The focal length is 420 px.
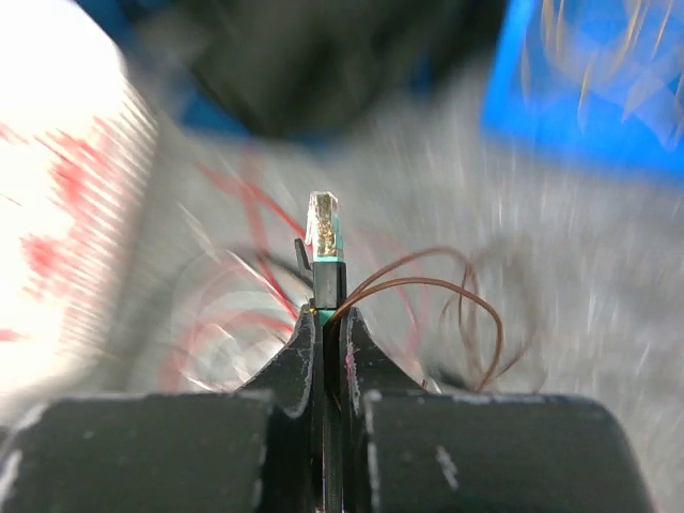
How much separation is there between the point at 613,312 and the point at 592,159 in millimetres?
125

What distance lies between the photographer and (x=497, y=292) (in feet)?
1.102

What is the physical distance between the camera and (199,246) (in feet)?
1.321

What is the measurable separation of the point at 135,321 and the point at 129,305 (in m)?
0.017

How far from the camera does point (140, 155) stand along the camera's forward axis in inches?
15.73

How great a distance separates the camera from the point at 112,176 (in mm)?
357

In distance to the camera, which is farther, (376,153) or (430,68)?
(376,153)

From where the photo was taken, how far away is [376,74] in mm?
291

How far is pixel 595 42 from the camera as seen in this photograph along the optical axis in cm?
34.9

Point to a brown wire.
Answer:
(449, 289)

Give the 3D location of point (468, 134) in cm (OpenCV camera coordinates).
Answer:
(11.4, -10.9, 36.8)

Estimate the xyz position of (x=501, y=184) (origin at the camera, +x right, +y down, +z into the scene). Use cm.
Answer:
(13.7, -6.2, 35.3)

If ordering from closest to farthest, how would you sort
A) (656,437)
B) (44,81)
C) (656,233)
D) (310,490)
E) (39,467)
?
1. (39,467)
2. (310,490)
3. (656,437)
4. (656,233)
5. (44,81)

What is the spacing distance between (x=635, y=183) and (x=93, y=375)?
1.668 feet

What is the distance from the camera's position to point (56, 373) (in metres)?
0.335

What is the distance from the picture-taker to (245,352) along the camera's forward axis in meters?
0.370

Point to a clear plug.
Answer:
(325, 241)

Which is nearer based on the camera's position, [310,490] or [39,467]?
[39,467]

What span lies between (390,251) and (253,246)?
0.418ft
